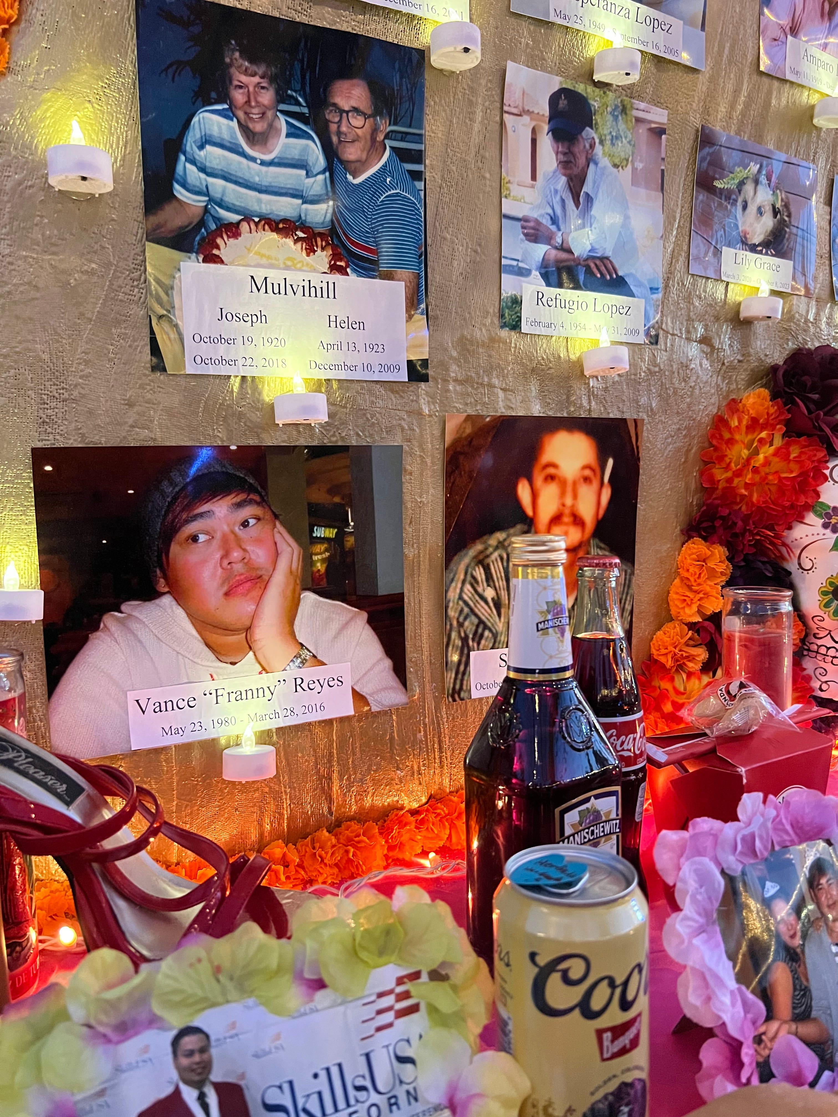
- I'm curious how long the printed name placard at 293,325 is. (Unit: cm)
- Approximately 13.8 centimetres.
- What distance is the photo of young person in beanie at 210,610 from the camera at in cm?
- Approximately 64.8 centimetres.
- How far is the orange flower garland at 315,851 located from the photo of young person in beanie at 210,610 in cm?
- Approximately 16.8 centimetres.
